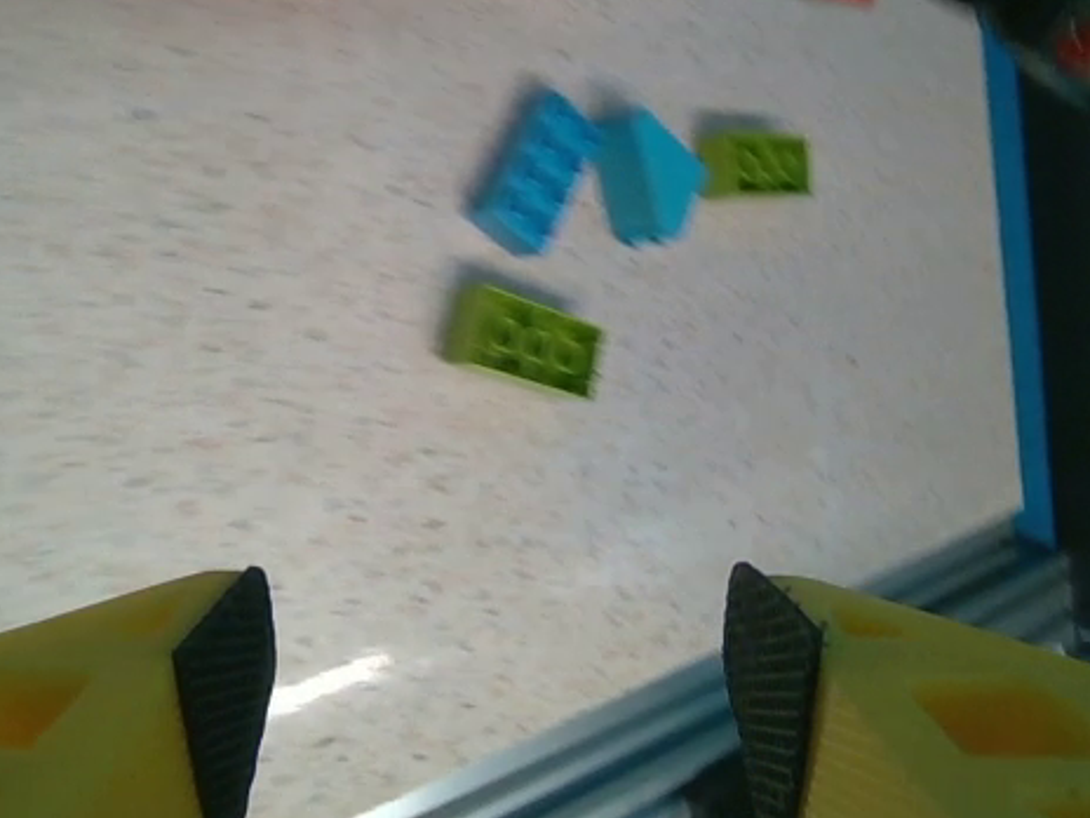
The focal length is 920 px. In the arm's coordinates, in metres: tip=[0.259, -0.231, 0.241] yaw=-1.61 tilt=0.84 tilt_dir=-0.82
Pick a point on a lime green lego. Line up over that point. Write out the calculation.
Lime green lego: pixel (501, 332)
Going straight down, the gripper lands at: (37, 447)
Offset right in the image ≈ 0.162 m
Offset up in the image ≈ 0.037 m
Image right, in the arm's axes = (cos(yaw), sin(yaw)) = (cos(-1.61), sin(-1.61)) = (-0.039, -0.999)
Image up, in the arm's axes = (-sin(yaw), cos(yaw)) = (0.999, -0.039)
Move = offset right × image right + offset up × image up = 0.162 × (-0.039, -0.999) + 0.037 × (0.999, -0.039) = (0.031, -0.163) m
New position = tip + move = (0.259, -0.231) + (0.031, -0.163) = (0.290, -0.394) m
Distance to move = √(0.031² + (-0.163)²) = 0.166 m
Already lined up (within 0.02 m)? 0.166 ≥ 0.02, so no
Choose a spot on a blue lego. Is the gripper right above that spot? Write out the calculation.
Blue lego: pixel (522, 203)
Going straight down, the gripper lands at: (37, 447)
Offset right in the image ≈ 0.169 m
Offset up in the image ≈ 0.089 m
Image right, in the arm's axes = (cos(yaw), sin(yaw)) = (cos(-1.61), sin(-1.61)) = (-0.039, -0.999)
Image up, in the arm's axes = (-sin(yaw), cos(yaw)) = (0.999, -0.039)
Move = offset right × image right + offset up × image up = 0.169 × (-0.039, -0.999) + 0.089 × (0.999, -0.039) = (0.082, -0.172) m
New position = tip + move = (0.259, -0.231) + (0.082, -0.172) = (0.341, -0.403) m
Distance to move = √(0.082² + (-0.172)²) = 0.191 m
Lined up (within 0.02 m)? 0.191 ≥ 0.02, so no
